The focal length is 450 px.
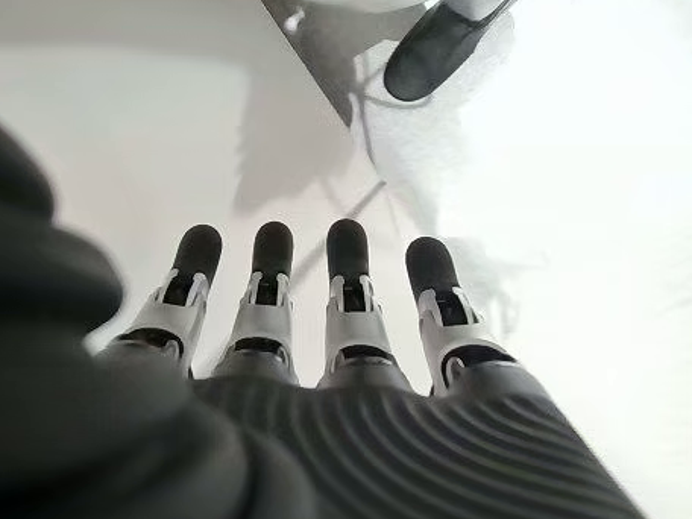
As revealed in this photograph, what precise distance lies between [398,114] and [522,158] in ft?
0.50

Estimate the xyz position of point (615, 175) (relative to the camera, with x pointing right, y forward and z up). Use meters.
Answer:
(0.285, 0.529, 0.091)

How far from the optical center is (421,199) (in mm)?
599

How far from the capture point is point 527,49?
20.03 inches

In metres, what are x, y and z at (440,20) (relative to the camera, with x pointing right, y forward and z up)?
(0.091, 0.456, 0.235)

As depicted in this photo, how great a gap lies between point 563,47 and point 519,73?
4.5 cm

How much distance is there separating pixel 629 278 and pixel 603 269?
0.088ft

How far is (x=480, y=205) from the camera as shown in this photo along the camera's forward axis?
584 mm

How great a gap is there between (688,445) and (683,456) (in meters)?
0.02

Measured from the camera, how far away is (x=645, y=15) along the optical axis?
470 mm

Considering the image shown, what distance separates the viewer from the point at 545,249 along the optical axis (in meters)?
0.58

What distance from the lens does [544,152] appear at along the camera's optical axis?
54.1cm

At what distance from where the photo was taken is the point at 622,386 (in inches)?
24.11

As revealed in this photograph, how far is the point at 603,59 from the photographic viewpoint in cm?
49.4

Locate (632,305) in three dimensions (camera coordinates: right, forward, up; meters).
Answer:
(0.324, 0.572, -0.052)

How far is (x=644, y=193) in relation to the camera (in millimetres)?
526

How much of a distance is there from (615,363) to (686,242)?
16.6 centimetres

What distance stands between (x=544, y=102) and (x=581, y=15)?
86mm
